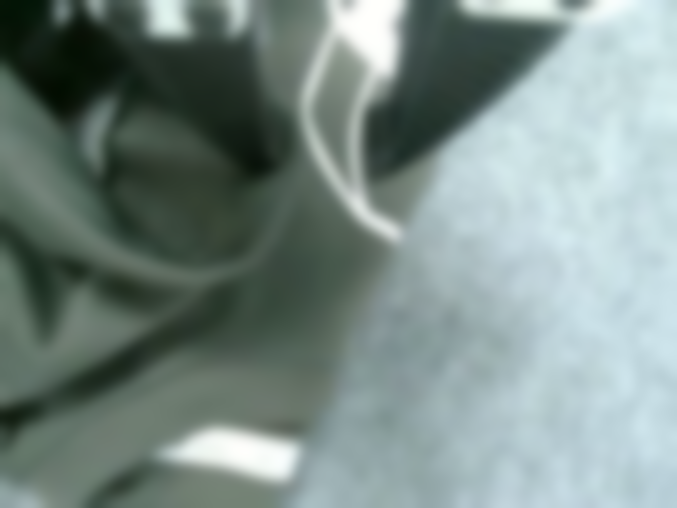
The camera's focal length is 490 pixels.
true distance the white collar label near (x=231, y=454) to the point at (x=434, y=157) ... 124 millimetres.
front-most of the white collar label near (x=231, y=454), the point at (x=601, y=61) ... The white collar label near (x=231, y=454).
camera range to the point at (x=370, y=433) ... 173 millimetres.
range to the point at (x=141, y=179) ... 141 millimetres.
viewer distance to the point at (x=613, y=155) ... 210 millimetres.
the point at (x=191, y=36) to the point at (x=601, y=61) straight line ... 198 millimetres.
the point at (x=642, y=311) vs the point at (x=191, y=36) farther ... The point at (x=642, y=311).
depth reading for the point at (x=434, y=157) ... 187 millimetres.
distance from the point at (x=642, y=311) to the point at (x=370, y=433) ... 125 millimetres.
